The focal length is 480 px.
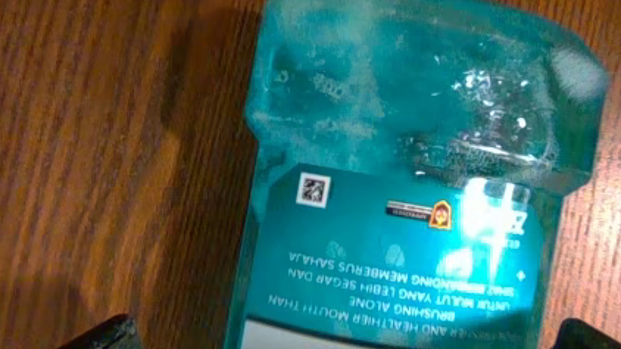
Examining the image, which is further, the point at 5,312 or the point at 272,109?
the point at 5,312

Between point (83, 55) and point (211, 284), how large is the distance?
6.9 centimetres

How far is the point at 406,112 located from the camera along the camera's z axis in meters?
0.090

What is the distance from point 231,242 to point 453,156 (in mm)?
65

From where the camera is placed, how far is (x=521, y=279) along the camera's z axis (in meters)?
0.095

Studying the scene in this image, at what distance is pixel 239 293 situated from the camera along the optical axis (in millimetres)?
103

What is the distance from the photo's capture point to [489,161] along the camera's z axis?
3.58 inches

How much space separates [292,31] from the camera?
0.097 meters

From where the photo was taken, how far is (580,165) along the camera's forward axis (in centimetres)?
9.5

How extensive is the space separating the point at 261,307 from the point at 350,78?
0.049 m

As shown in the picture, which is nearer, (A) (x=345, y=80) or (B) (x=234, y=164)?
(A) (x=345, y=80)

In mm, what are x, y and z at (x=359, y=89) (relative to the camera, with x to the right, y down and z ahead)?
(10, -16, 92)

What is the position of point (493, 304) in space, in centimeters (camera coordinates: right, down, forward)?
(3.7, 2.6, 9.4)

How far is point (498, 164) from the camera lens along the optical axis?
0.299 feet

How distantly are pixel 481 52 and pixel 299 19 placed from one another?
37mm

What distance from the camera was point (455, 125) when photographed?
0.295 ft

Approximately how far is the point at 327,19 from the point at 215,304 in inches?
3.09

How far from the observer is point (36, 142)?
129 mm

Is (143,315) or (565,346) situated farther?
(143,315)

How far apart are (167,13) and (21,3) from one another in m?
0.038

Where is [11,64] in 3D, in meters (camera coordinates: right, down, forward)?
(-0.078, -0.029, 0.130)
